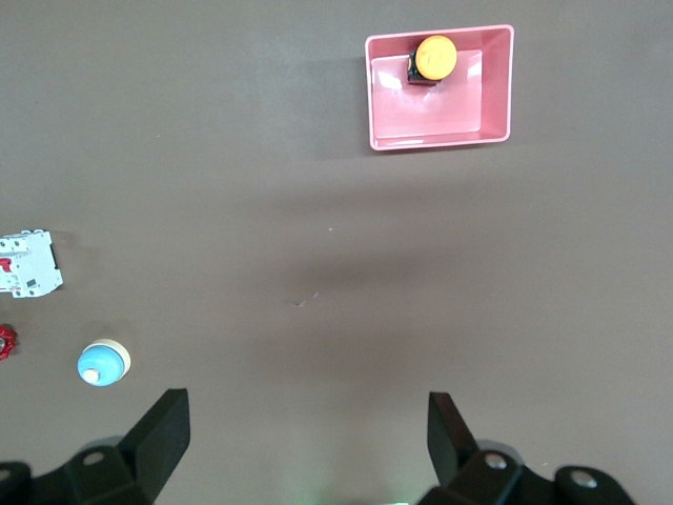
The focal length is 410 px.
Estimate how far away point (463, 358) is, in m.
0.572
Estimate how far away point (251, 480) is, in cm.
64.0
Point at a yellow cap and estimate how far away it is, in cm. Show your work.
Location: (435, 55)
Endpoints: (436, 36), (436, 79)
Size in the image = 79 - 36 = 43 px
True size ≈ 3.9 cm
Distance from the camera = focal length * true size / size in the image = 410 * 3.9 / 43 = 37.2 cm
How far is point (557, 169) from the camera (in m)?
0.495
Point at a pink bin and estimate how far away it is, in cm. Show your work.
Location: (466, 109)
Endpoints: (368, 94), (510, 82)
Size in the image = sqrt((510 - 368)^2 + (94 - 82)^2) = 143 px
True size ≈ 15.3 cm
Distance from the camera = focal length * true size / size in the image = 410 * 15.3 / 143 = 43.9 cm
